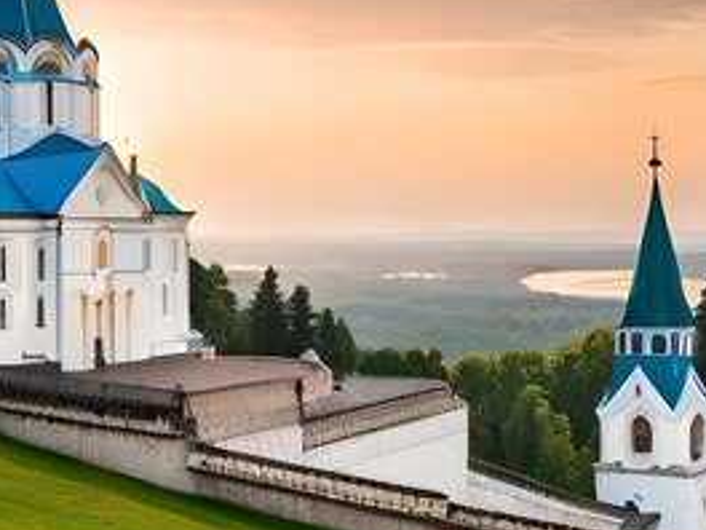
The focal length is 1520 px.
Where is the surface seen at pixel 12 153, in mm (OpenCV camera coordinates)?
(-11686, -3799, 51657)

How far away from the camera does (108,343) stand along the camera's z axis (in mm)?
50717

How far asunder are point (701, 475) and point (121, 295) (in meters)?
20.4

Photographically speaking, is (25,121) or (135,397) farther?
(25,121)

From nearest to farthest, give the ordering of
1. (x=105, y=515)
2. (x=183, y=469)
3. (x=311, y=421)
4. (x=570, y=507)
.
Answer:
(x=105, y=515) < (x=183, y=469) < (x=311, y=421) < (x=570, y=507)

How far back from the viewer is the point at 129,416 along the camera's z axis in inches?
1461

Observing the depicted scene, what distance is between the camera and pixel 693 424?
5199 cm

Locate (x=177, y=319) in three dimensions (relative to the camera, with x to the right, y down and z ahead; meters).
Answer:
(-6.35, 1.99, 54.99)

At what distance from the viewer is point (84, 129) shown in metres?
53.9

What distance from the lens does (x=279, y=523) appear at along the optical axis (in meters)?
33.9

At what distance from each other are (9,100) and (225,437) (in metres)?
18.9

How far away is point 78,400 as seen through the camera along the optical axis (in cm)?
3802

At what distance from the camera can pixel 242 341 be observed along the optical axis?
76.7m

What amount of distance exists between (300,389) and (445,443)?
9.38m

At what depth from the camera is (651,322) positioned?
52.5m

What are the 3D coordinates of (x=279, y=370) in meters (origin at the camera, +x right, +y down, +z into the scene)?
(-2.39, 3.41, 49.21)

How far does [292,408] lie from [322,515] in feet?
28.0

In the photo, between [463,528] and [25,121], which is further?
[25,121]

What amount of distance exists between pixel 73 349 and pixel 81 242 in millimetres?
3473

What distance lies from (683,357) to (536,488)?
6708 millimetres

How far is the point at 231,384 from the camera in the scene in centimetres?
4113

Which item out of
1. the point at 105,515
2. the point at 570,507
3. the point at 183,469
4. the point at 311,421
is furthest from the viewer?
the point at 570,507

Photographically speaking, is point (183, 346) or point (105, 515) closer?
point (105, 515)
